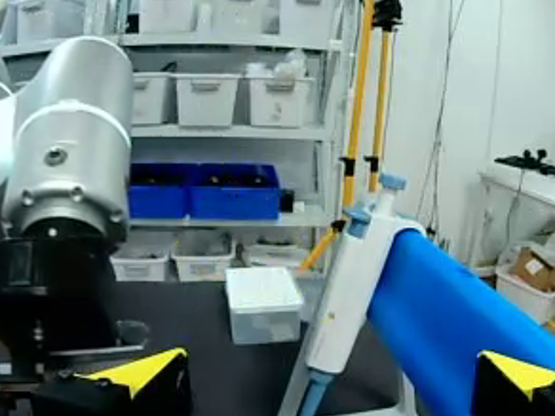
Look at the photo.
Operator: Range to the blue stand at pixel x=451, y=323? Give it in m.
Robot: Approx. 0.18 meters.
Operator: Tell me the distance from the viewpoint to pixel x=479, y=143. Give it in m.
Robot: Approx. 2.51 meters.
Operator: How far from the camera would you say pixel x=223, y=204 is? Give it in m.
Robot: Approx. 1.80 meters.
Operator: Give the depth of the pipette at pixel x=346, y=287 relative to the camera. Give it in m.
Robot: Approx. 0.25 meters.
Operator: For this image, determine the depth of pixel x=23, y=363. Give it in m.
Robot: Approx. 0.19 meters.
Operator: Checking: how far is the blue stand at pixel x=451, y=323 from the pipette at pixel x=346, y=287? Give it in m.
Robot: Approx. 0.09 meters.
